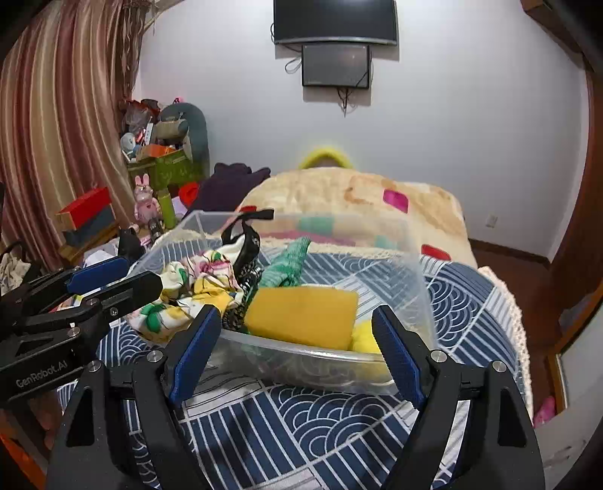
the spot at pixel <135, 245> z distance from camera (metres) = 0.640
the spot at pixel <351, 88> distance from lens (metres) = 1.093
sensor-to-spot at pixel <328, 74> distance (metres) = 1.037
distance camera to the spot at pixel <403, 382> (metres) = 0.071
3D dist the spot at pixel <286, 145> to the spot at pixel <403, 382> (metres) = 1.568
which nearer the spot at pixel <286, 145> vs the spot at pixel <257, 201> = spot at pixel <257, 201>
